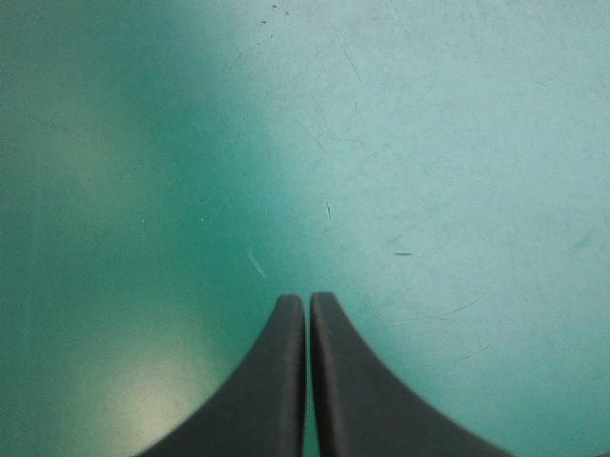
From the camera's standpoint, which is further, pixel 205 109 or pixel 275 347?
pixel 205 109

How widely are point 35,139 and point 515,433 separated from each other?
0.34 meters

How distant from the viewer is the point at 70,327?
0.947 feet

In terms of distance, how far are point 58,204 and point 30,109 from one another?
7.5cm

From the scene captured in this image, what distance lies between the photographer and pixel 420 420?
6.5 cm

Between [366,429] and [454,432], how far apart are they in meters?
0.01

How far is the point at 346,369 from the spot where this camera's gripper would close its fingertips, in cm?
4.0

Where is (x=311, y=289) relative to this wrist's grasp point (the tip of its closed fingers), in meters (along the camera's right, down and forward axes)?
(0.004, 0.019, 0.157)

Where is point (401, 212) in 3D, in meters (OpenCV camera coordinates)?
(0.060, 0.005, 0.283)

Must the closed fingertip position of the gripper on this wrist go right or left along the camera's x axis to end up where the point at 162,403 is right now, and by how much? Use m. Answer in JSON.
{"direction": "left", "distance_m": 0.081}

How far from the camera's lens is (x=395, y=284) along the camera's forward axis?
0.896 ft

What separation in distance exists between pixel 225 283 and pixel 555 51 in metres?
0.25

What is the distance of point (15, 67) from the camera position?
13.39 inches

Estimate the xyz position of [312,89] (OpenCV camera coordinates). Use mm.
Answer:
(7, -76, 310)

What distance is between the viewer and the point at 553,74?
294mm

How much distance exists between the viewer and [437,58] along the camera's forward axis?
1.003 ft

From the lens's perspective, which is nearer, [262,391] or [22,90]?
[262,391]

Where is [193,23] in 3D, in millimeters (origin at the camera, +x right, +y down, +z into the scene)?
(-75, -128, 333)

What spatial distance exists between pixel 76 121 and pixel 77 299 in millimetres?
120

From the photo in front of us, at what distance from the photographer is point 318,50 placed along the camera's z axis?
31.7cm

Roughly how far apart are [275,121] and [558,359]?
21.3 cm

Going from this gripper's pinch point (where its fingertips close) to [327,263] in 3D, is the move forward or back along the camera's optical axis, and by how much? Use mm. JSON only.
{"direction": "forward", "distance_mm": 160}

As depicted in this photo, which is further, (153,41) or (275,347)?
(153,41)

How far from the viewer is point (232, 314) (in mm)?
279

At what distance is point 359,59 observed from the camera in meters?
0.31
